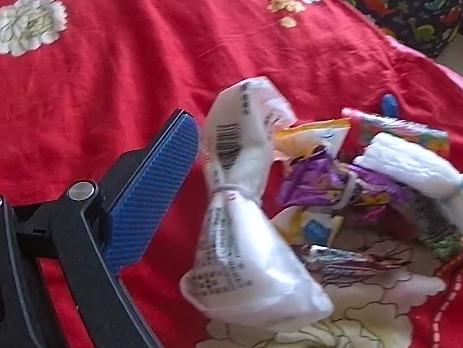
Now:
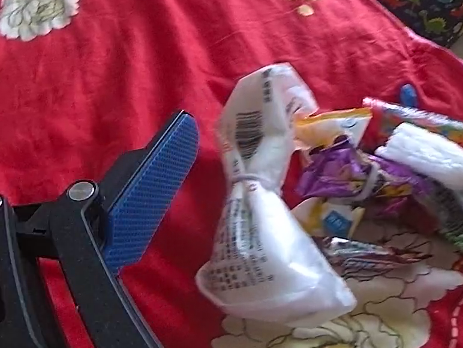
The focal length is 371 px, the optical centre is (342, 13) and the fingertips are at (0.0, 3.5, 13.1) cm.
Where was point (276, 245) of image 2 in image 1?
[254, 252]
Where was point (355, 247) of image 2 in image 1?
[334, 255]
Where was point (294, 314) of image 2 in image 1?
[272, 318]
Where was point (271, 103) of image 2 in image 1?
[249, 115]
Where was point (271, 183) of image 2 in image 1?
[251, 193]
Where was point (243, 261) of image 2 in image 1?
[223, 267]
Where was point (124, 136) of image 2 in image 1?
[111, 148]
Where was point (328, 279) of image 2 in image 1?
[305, 285]
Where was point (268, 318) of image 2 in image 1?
[248, 323]
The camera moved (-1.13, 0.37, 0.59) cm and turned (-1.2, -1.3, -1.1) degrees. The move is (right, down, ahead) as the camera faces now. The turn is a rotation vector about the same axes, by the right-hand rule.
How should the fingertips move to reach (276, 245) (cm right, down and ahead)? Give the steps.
Same point in image 1: (254, 252)
Lens distortion: too large to triangulate
Depth ≈ 14.9 cm
Right of the camera ≈ -3.2 cm
Down from the camera ≈ 11.0 cm
From the fingertips = (right, down, depth) - fingertips = (-3.2, 11.0, 14.9) - (0.0, 3.5, 13.1) = (-3.2, 7.5, 1.8) cm
Between the fingers? no
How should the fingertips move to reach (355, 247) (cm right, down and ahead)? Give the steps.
Same point in image 1: (334, 255)
Lens distortion: too large to triangulate
Depth ≈ 18.9 cm
Right of the camera ≈ 0.8 cm
Down from the camera ≈ 13.9 cm
From the fingertips = (right, down, depth) - fingertips = (0.8, 13.9, 18.9) - (0.0, 3.5, 13.1) = (0.8, 10.4, 5.8) cm
Between the fingers? no
